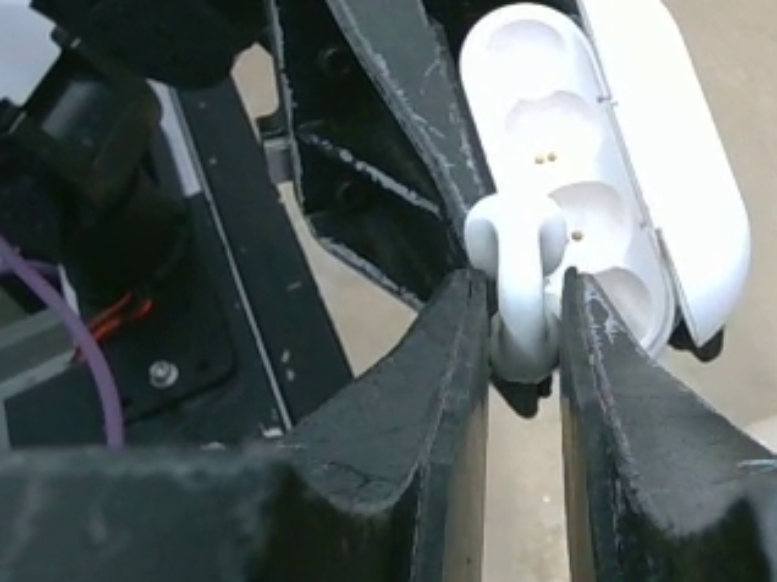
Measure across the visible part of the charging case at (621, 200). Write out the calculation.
Real size ≈ 6.0 cm
Edges: (551, 8), (671, 334)
Apparent size = √((671 - 551)² + (334 - 8)²) = 347 px
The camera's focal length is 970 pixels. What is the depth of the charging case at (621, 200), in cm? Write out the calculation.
Distance = focal length × real size / apparent size = 970 × 6.0 / 347 = 16.8 cm
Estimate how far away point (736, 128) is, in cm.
54.3
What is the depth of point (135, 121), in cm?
44.8
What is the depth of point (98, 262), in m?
0.479
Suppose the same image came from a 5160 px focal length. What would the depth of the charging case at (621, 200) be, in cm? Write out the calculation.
Distance = focal length × real size / apparent size = 5160 × 6.0 / 347 = 89.2 cm
